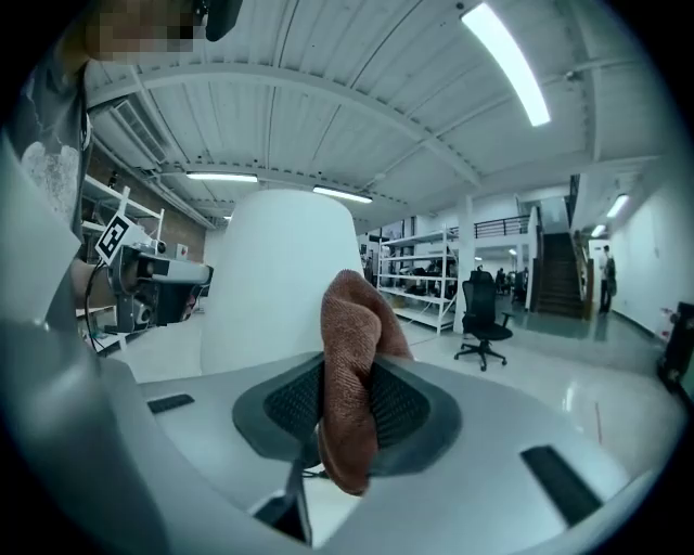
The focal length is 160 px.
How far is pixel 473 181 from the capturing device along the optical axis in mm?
2142

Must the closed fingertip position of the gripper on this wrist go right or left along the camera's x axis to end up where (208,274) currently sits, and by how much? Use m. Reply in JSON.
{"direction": "left", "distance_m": 0.168}

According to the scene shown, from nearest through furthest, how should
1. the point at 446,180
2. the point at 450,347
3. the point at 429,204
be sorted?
the point at 450,347 → the point at 446,180 → the point at 429,204

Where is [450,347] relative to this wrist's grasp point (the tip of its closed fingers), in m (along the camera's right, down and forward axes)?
(1.507, 1.042, 1.957)

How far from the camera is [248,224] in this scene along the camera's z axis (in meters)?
0.125

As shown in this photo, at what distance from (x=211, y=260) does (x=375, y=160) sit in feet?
19.571

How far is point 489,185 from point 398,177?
1676 millimetres

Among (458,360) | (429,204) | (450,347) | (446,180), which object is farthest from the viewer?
(429,204)

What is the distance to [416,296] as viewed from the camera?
10.017ft

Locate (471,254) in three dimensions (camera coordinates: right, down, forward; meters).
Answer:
(2.186, -0.341, 2.516)

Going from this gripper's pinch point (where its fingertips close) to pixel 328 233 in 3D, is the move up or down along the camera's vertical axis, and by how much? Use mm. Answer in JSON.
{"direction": "up", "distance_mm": 88}

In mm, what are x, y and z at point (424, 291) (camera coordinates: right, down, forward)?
(1603, 376, 3265)

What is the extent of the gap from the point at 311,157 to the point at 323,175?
55.5cm

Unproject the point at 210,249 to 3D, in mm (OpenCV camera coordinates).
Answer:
(-4828, -822, 4712)

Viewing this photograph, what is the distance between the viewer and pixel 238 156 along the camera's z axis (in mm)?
2113

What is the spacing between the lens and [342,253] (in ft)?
0.485

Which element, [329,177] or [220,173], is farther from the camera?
[329,177]

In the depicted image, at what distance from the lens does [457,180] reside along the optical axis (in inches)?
99.98

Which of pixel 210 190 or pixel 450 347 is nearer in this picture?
pixel 450 347

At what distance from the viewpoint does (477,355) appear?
5.656 ft

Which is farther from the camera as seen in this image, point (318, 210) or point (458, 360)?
point (458, 360)

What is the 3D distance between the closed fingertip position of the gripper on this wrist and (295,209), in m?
0.117

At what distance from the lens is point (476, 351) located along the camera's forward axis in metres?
1.611

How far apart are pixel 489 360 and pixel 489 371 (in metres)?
0.270

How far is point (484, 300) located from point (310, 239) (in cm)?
245.4

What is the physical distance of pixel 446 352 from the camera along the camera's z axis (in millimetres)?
1923

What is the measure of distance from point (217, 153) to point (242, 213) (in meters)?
3.354
